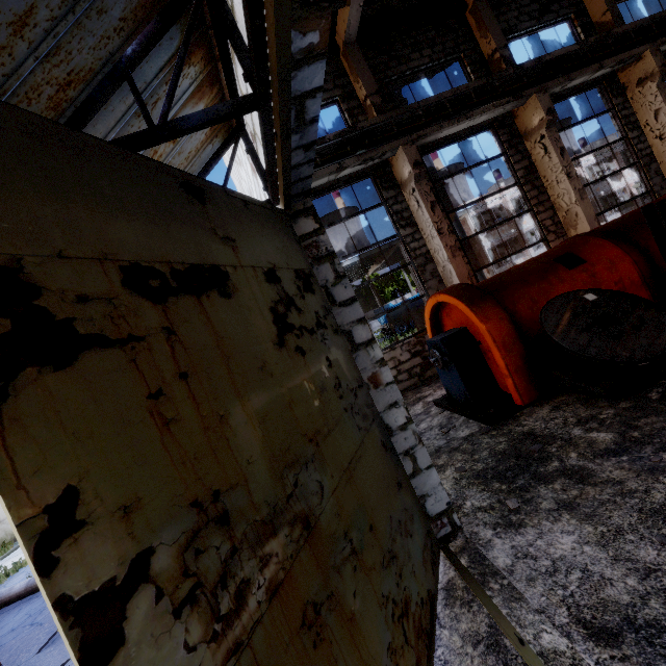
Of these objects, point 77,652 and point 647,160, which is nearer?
point 77,652

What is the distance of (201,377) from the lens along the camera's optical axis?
1614 mm

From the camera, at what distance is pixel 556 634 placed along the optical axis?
7.45 ft

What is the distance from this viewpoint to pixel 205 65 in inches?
105

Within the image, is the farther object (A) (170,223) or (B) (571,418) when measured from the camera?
(B) (571,418)

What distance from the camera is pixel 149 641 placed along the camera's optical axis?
1023 millimetres

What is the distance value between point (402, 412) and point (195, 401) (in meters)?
2.45

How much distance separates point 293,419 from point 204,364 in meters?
0.73

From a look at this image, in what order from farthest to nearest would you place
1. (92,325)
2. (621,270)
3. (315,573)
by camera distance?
(621,270) → (315,573) → (92,325)

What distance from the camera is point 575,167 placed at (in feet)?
110

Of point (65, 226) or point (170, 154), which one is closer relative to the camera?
point (65, 226)

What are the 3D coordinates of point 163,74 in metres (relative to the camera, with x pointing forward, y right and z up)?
(2.37, -1.20, 1.84)

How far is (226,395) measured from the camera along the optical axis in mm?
1706

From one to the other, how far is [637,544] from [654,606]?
0.51m

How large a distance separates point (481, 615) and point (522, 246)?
36.0m

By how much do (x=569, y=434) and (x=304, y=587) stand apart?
4.32 m

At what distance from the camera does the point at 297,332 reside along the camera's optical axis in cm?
263

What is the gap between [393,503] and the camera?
9.54ft

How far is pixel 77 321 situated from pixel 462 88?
1199 centimetres

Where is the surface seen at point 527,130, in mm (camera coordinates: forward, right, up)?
(10703, 6238, 6505)

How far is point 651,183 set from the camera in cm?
1147

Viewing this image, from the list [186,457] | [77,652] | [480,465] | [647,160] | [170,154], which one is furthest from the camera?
[647,160]

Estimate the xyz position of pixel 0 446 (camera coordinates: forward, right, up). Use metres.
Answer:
(0.91, -0.91, -0.31)
